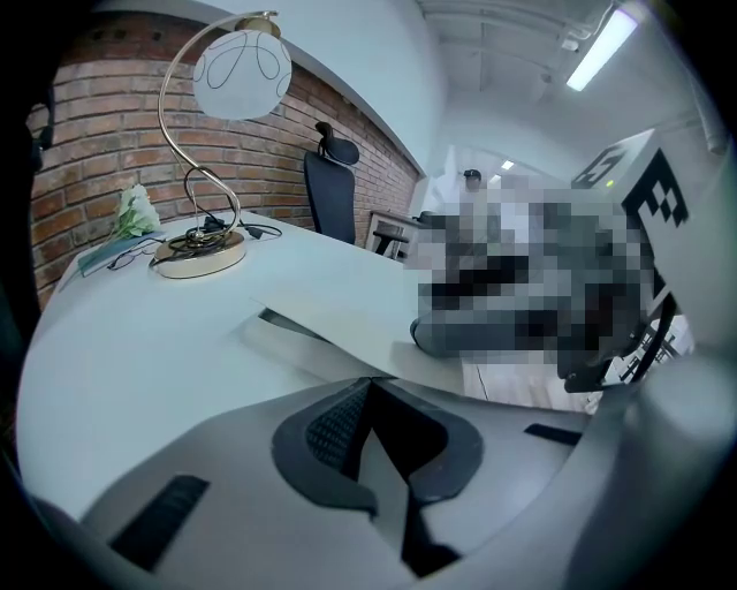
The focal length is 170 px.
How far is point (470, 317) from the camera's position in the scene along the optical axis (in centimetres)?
7.8

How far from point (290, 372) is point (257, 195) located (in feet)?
2.669

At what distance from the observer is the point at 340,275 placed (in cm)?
26.1

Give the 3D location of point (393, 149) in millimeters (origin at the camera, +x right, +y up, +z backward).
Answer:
(235, 1386, -1366)

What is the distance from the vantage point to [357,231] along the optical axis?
149.3 centimetres

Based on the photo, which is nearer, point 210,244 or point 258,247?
point 210,244

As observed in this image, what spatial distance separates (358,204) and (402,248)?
1.629 metres

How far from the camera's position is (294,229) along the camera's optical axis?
43.4 centimetres

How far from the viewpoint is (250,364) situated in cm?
11.0

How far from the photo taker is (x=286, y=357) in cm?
12.4

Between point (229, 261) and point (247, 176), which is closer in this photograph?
point (229, 261)

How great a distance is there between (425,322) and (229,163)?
820mm

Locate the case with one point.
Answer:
[346, 335]

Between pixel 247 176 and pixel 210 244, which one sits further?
pixel 247 176

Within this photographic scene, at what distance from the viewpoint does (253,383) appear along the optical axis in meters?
0.099

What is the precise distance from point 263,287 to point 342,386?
165mm

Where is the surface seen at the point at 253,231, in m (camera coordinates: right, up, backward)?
(-0.235, 0.132, -0.309)

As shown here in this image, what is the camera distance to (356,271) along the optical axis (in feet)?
0.950
